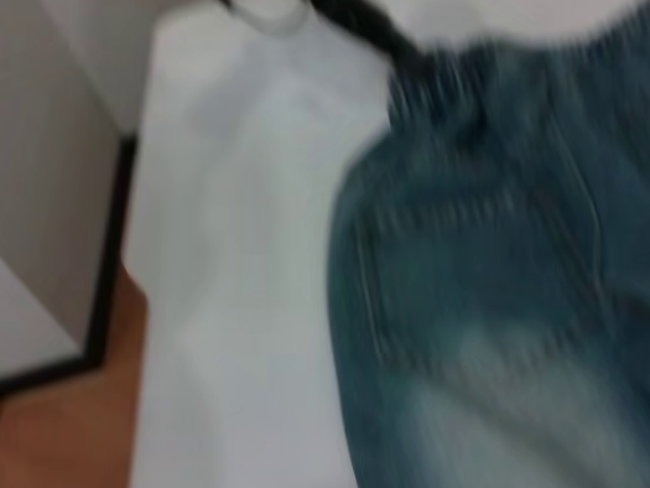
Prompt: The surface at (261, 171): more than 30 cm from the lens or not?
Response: yes

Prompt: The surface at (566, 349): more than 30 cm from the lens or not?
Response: yes

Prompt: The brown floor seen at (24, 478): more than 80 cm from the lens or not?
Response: yes

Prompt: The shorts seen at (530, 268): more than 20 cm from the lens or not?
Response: yes

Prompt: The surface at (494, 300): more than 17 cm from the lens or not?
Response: yes

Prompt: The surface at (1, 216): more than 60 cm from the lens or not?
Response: yes

